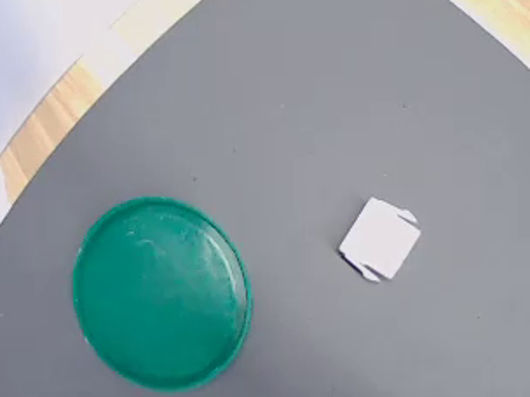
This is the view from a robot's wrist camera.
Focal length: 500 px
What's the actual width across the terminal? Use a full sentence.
The real width of the terminal is roughly 2.6 cm.

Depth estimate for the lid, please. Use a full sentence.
From the lens, the lid is about 19.9 cm away.

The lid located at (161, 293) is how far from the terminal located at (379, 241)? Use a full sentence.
The real-world distance between the terminal and the lid is approximately 9.5 cm.

